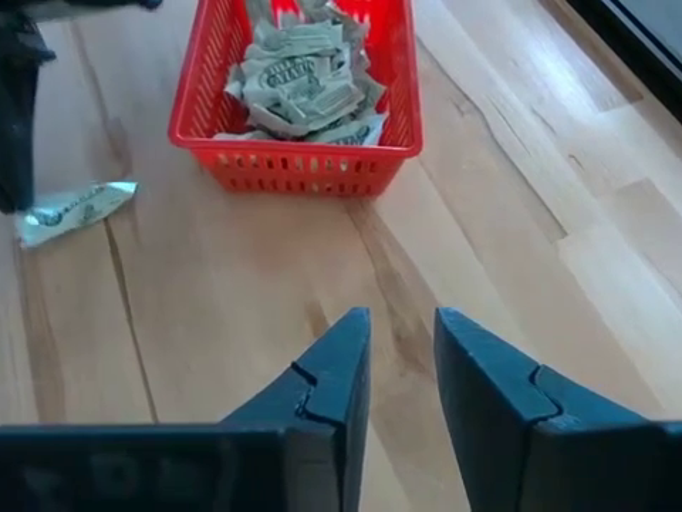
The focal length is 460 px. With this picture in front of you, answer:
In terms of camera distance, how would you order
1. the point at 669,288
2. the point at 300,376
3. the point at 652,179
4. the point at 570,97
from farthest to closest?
1. the point at 570,97
2. the point at 652,179
3. the point at 669,288
4. the point at 300,376

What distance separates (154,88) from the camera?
11.48 inches

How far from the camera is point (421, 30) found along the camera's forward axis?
1.069 ft

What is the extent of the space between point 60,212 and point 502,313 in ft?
0.76

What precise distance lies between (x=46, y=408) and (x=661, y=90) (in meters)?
0.40

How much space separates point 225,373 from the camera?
0.706 feet

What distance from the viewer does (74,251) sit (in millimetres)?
240

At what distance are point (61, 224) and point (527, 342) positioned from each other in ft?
0.80

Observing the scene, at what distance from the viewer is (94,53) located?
0.996 ft

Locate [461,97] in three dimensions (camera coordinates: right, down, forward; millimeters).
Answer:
(79, -103, 297)

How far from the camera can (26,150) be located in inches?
8.92

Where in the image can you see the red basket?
(297, 135)

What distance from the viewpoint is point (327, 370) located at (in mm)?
73

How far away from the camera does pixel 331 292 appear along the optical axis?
23.4 centimetres

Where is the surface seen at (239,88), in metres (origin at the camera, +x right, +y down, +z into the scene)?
(-0.055, -0.090, 0.254)

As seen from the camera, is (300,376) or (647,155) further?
(647,155)

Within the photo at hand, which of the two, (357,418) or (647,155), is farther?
(647,155)

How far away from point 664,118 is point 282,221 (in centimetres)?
26.2
